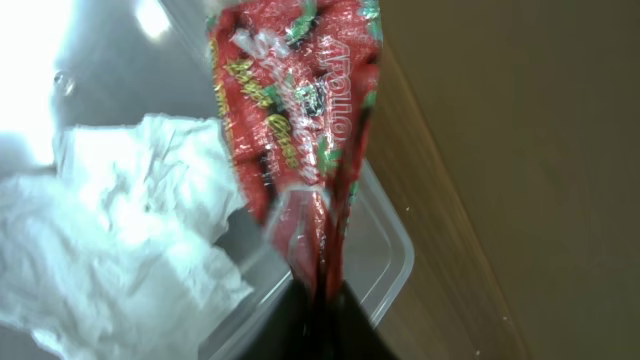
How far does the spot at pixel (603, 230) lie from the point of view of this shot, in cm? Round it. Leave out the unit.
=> 32
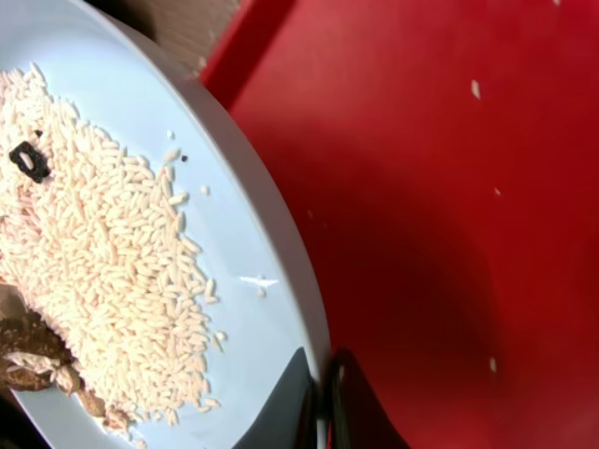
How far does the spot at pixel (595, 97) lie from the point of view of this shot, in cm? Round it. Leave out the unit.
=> 15
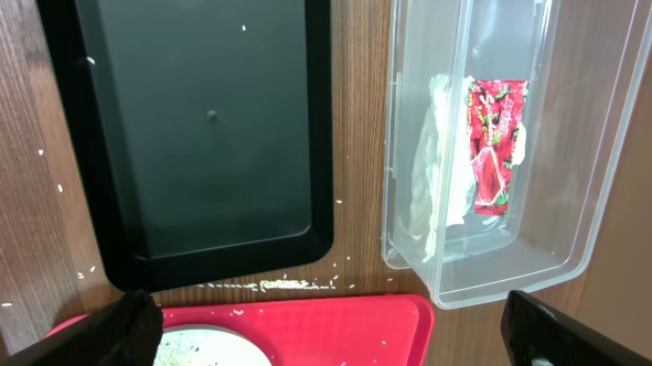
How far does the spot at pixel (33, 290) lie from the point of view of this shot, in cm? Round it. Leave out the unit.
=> 30
